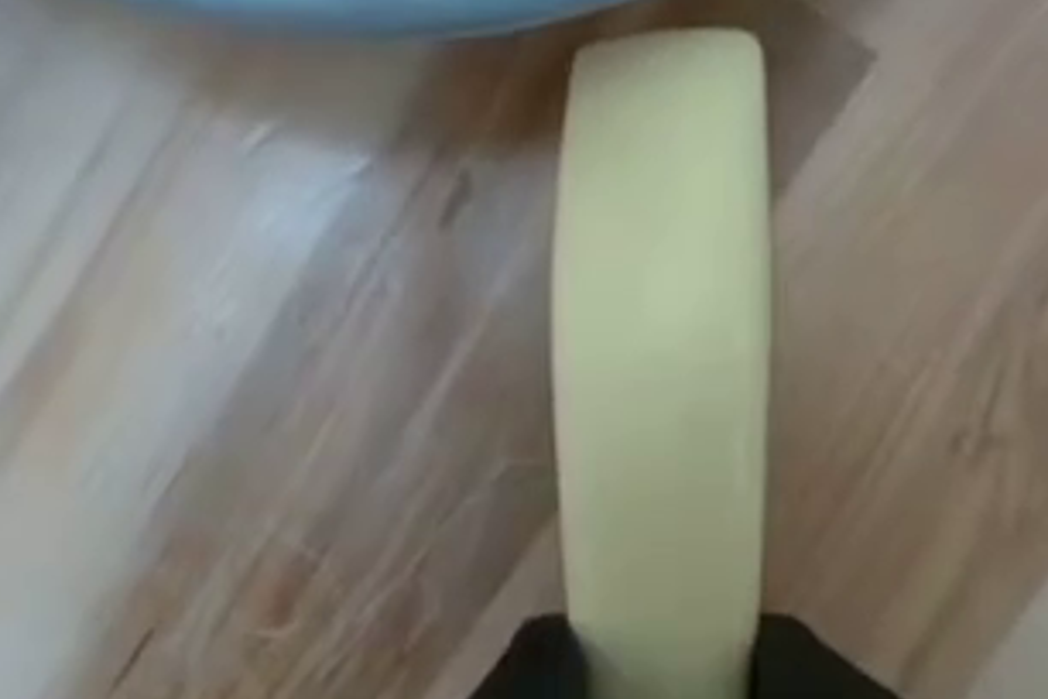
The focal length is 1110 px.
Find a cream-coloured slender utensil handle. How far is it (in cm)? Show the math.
Pixel: (662, 279)
Endpoints: (566, 558), (758, 558)
Size in the image = 758 − 566 = 192 px
True size ≈ 1.7 cm
Distance from the camera = focal length × true size ÷ size in the image = 1110 × 1.7 ÷ 192 = 9.8 cm
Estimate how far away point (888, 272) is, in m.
0.111
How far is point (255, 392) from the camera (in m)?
0.112
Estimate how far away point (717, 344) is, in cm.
9.1
